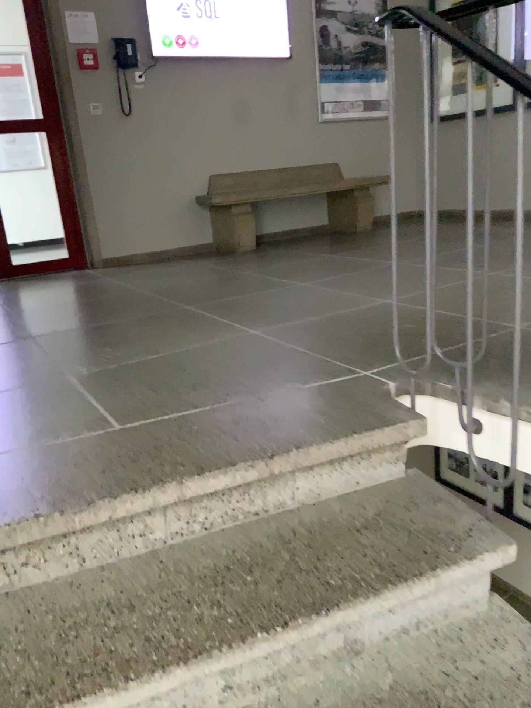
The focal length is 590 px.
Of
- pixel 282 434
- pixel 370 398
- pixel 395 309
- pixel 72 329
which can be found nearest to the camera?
pixel 282 434

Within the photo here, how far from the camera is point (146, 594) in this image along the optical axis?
1.16m

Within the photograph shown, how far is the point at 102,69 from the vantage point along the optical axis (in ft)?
14.2

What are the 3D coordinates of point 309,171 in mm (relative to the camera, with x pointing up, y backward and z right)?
(1473, -4980, 383)

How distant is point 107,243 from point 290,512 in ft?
12.0

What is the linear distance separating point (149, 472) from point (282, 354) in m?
0.84

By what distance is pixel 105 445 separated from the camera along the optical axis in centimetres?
144

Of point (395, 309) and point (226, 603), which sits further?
point (395, 309)

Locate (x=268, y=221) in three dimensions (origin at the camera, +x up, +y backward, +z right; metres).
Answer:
(1.05, -4.96, 0.03)

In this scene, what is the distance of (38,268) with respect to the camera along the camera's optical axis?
4.44 metres

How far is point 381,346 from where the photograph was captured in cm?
205

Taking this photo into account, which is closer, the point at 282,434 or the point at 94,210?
the point at 282,434

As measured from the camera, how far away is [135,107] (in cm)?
452

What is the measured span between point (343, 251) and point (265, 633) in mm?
3395

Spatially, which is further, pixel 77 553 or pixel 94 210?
pixel 94 210

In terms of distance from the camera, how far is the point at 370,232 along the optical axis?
195 inches

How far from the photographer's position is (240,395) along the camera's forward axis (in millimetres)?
1688

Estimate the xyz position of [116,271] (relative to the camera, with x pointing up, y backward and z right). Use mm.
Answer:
(569, -4469, -1121)

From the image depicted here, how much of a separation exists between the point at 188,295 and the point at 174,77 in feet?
7.69

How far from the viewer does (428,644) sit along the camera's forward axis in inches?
46.4

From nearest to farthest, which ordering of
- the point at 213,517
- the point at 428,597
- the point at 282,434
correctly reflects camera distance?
the point at 428,597 → the point at 213,517 → the point at 282,434

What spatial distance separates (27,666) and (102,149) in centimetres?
410

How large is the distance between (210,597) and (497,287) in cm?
92
